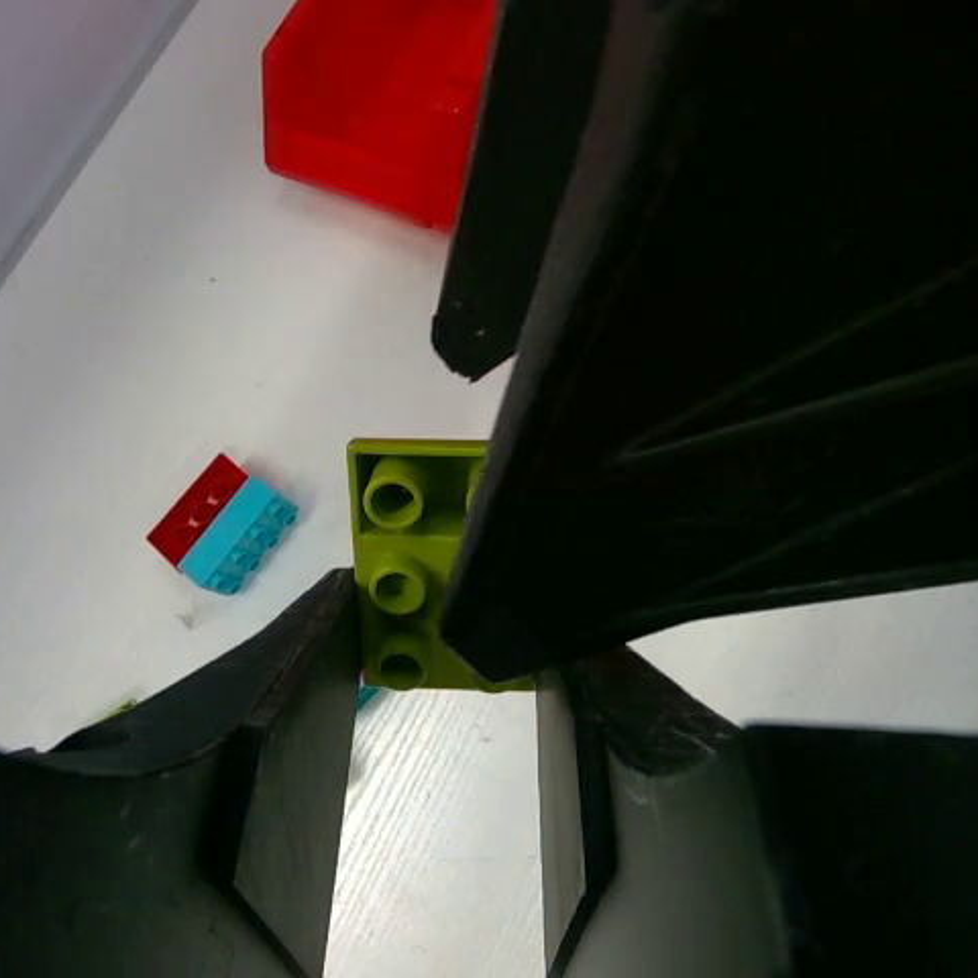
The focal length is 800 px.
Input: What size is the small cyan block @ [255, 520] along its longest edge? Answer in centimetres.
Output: Around 6.1 cm
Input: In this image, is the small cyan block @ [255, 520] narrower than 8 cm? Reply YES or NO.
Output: YES
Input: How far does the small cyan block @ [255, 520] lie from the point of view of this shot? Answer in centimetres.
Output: Around 41.8 cm
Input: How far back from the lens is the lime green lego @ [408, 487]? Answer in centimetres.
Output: Around 12.8 cm
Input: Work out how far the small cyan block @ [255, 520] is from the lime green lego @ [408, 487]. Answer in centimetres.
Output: Around 30.8 cm
